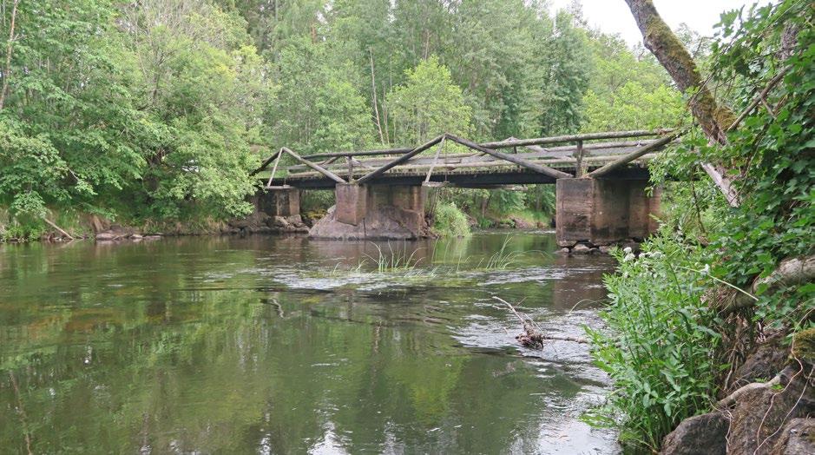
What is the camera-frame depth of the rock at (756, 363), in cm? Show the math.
Opposite edges: (732, 389), (784, 346)
True size parallel to the image plane ≈ 36.4 cm
Size in pixels = √((784 − 732)² + (389 − 346)²) = 67 px
Focal length ≈ 650 px
Distance = focal length × true size ÷ size in pixels = 650 × 36.4 ÷ 67 = 353.1 cm
